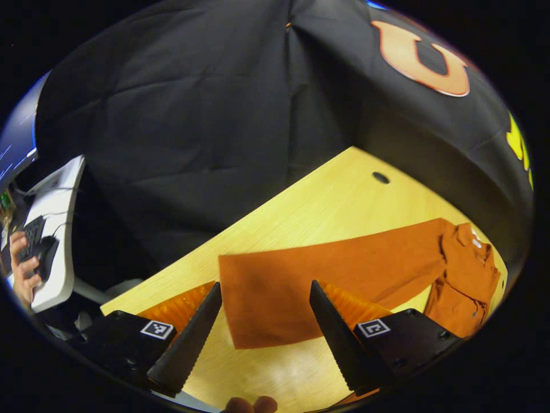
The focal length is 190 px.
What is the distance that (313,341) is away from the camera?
125mm

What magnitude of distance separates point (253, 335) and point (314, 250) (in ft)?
0.426

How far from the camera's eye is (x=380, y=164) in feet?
1.546

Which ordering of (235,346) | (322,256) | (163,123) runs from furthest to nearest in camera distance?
(163,123)
(322,256)
(235,346)

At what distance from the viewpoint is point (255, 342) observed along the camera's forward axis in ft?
0.400

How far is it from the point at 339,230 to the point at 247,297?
15.9cm

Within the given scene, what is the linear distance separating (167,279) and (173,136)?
0.470 meters

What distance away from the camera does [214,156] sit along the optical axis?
542 millimetres

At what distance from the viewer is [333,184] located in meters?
0.334

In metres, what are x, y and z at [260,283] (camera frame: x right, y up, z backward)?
(-0.014, -0.089, -0.173)

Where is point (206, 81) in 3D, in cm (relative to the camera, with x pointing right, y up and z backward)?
(-18.1, 38.8, -36.2)

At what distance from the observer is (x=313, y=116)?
52.6cm

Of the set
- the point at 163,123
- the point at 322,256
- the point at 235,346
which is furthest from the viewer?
the point at 163,123

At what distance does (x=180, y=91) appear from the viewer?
1.163 feet

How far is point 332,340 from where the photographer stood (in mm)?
77

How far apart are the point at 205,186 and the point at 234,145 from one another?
190 mm

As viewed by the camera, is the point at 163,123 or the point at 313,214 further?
the point at 163,123

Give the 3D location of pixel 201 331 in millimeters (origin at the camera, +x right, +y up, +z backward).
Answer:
(-45, -87, -81)

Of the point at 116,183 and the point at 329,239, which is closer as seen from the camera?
the point at 329,239

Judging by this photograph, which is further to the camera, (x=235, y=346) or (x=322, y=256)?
(x=322, y=256)

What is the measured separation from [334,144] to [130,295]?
2.227 feet

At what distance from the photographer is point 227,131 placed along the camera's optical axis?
0.499 metres

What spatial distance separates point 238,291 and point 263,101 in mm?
543
